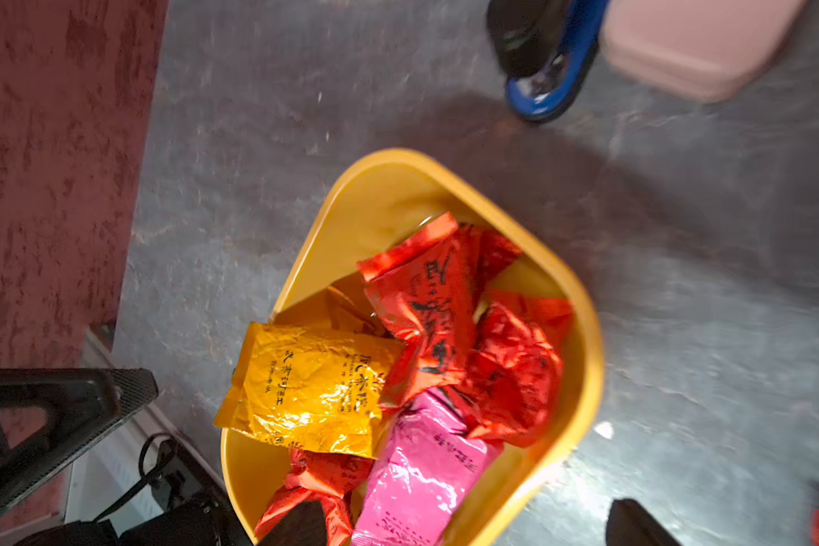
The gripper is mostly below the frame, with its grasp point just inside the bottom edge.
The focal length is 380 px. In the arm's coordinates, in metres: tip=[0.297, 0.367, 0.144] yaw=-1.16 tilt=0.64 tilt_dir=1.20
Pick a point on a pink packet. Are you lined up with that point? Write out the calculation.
Pink packet: at (430, 466)
Going straight down, the gripper lands at: (544, 436)
Offset right in the picture ≈ -0.065 m
Offset up in the picture ≈ -0.029 m
Picture right, in the arm's axes = (cos(yaw), sin(yaw)) = (cos(-1.16), sin(-1.16)) = (0.399, -0.917)
Picture up, in the arm's axes = (-sin(yaw), cos(yaw)) = (0.917, 0.399)
Move = offset right × picture right + offset up × picture up = -0.065 × (0.399, -0.917) + (-0.029) × (0.917, 0.399) = (-0.053, 0.048) m
Target = tip + move = (0.297, 0.367) + (-0.053, 0.048) = (0.244, 0.415) m
Length of the move = √((-0.053)² + 0.048²) = 0.072 m
Lined up (within 0.02 m)? 0.072 ≥ 0.02, so no
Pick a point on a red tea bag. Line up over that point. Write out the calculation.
Red tea bag: at (506, 393)
Going straight down, the gripper lands at: (544, 436)
Offset right in the picture ≈ -0.023 m
Offset up in the picture ≈ 0.011 m
Picture right, in the arm's axes = (cos(yaw), sin(yaw)) = (cos(-1.16), sin(-1.16)) = (0.399, -0.917)
Picture up, in the arm's axes = (-sin(yaw), cos(yaw)) = (0.917, 0.399)
Move = offset right × picture right + offset up × picture up = -0.023 × (0.399, -0.917) + 0.011 × (0.917, 0.399) = (0.001, 0.025) m
Target = tip + move = (0.297, 0.367) + (0.001, 0.025) = (0.298, 0.392) m
Length of the move = √(0.001² + 0.025²) = 0.025 m
Lined up before the move (within 0.02 m)? 0.025 ≥ 0.02, so no
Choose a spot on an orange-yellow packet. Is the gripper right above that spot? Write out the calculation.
Orange-yellow packet: at (302, 400)
Going straight down, the gripper lands at: (544, 436)
Offset right in the picture ≈ -0.120 m
Offset up in the picture ≈ 0.005 m
Picture right, in the arm's axes = (cos(yaw), sin(yaw)) = (cos(-1.16), sin(-1.16)) = (0.399, -0.917)
Picture up, in the arm's axes = (-sin(yaw), cos(yaw)) = (0.917, 0.399)
Move = offset right × picture right + offset up × picture up = -0.120 × (0.399, -0.917) + 0.005 × (0.917, 0.399) = (-0.043, 0.112) m
Target = tip + move = (0.297, 0.367) + (-0.043, 0.112) = (0.254, 0.479) m
Length of the move = √((-0.043)² + 0.112²) = 0.120 m
Lined up (within 0.02 m)? 0.120 ≥ 0.02, so no
